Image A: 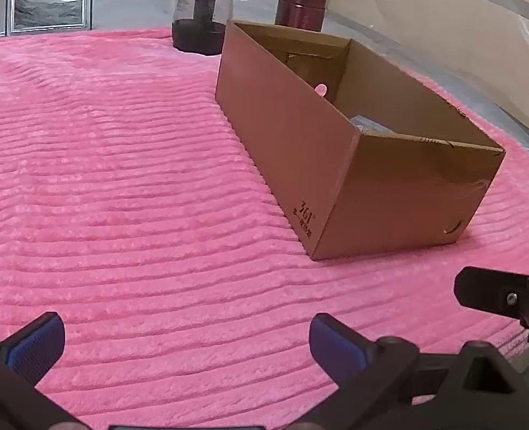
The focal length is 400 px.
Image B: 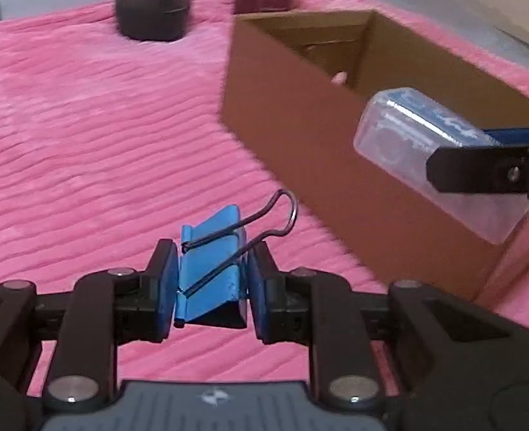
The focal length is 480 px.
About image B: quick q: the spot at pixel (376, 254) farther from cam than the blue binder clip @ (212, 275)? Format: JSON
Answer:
{"answer": true}
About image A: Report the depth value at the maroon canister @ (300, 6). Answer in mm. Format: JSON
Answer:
{"answer_mm": 832}
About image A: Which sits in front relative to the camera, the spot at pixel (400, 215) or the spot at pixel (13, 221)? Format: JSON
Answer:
{"answer": "spot at pixel (13, 221)"}
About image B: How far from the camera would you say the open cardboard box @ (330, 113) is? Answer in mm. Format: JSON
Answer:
{"answer_mm": 375}
